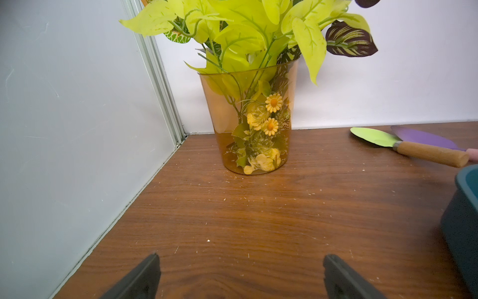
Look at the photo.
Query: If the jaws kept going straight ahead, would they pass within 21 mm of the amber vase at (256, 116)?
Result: no
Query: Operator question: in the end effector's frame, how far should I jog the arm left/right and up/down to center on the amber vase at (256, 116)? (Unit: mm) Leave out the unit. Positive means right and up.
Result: (27, 29)
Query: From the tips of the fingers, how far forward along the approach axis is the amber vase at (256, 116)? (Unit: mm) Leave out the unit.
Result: 203
